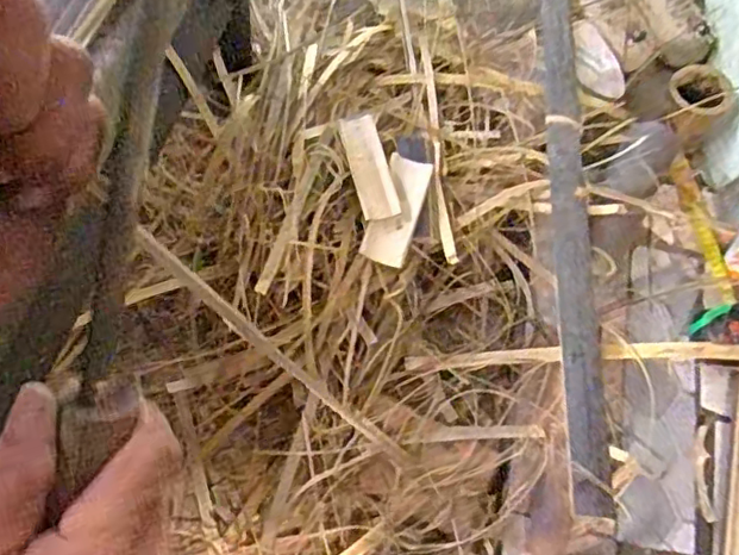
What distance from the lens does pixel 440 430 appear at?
0.82m

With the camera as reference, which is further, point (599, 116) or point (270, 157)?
point (599, 116)

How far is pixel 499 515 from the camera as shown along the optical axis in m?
0.80

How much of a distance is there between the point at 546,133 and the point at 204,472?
2.043 ft

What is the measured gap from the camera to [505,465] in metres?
0.81

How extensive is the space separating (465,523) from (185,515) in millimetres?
332

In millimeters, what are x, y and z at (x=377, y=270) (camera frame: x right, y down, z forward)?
(10, -8, 848)

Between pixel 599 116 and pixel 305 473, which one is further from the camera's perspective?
pixel 599 116

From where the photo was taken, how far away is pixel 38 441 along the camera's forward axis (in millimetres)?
237

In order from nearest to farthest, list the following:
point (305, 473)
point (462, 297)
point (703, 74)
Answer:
1. point (305, 473)
2. point (462, 297)
3. point (703, 74)

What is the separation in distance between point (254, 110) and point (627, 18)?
60.1 centimetres

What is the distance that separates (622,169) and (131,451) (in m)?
0.85

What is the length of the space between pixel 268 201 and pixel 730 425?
631 millimetres

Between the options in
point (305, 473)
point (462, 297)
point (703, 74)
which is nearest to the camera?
point (305, 473)

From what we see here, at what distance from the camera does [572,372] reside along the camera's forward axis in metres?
0.77

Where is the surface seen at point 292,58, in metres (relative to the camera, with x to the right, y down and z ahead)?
(-0.108, -0.304, 0.941)

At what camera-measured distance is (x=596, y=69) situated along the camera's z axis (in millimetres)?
1051

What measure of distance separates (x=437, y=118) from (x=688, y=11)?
1.608 ft

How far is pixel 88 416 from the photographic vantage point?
0.24 metres

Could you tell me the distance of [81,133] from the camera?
0.697 ft

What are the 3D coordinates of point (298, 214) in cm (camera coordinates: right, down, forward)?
(-8.5, -7.5, 80.8)

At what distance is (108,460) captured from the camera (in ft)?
0.80

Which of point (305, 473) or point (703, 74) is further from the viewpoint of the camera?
point (703, 74)
